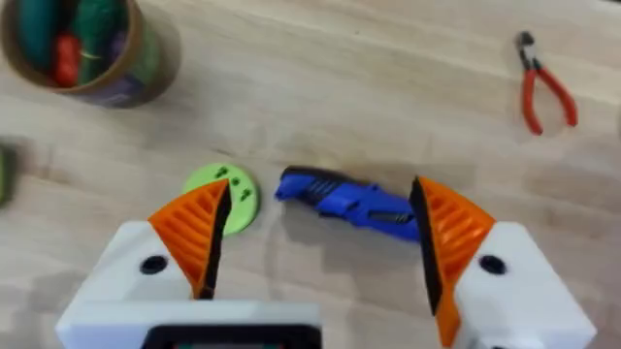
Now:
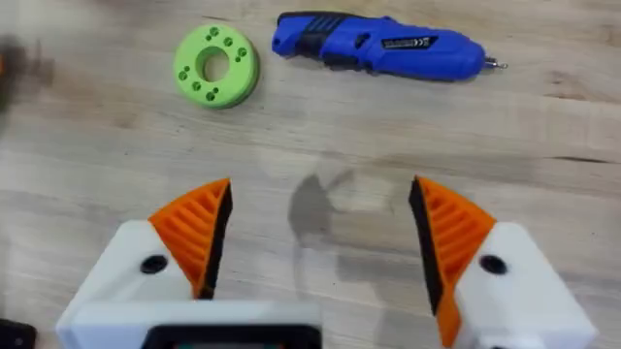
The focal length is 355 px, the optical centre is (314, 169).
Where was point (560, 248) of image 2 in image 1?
out of view
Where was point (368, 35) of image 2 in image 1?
[358, 203]
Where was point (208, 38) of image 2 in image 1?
[217, 175]
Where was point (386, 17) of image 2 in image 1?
[374, 188]
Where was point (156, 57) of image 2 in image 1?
[166, 179]
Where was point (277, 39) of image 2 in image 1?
[281, 192]
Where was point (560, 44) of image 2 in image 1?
[510, 221]
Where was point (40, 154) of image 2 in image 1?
[38, 253]
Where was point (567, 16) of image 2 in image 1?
[517, 200]
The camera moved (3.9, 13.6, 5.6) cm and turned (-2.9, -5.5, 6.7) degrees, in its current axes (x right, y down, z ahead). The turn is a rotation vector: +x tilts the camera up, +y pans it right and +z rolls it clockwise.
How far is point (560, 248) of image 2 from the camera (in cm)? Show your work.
Same point in image 1: out of view, so can't triangulate
Estimated depth ~ 34.7 cm
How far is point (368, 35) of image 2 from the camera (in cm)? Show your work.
Same point in image 1: (358, 203)
Lens distortion: small
Corrected for the turn = (358, 203) rotated by (2.9, 5.5, -6.7) degrees = (396, 178)
Parallax in y = 178 - 35 = 143 px
Pixels from centre = 178 - 169 = 9 px
Depth = (focal length * move down - pixels from centre * move ahead) / parallax = (355 * 13.6 - 9 * 5.6) / 143 = (4828 - 50.4) / 143 = 4777.6 / 143 = 33.4 cm
